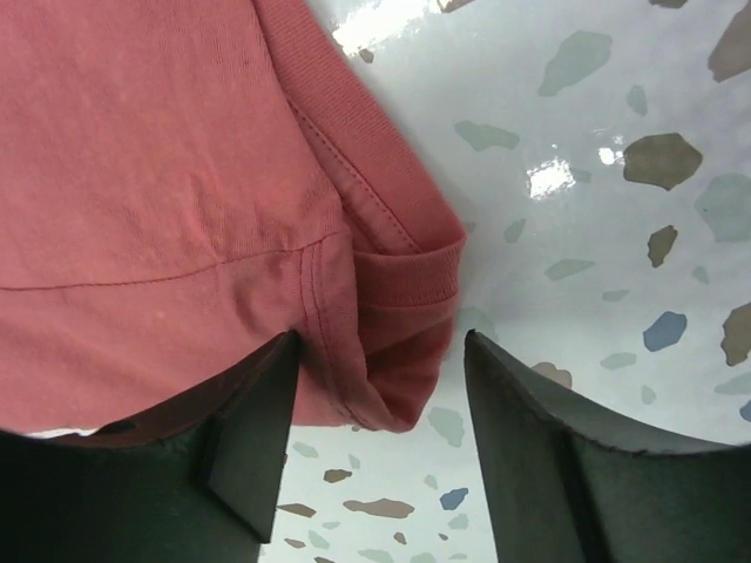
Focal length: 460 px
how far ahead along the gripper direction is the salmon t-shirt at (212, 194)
Approx. 3.3 cm
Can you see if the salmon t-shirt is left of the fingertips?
Yep
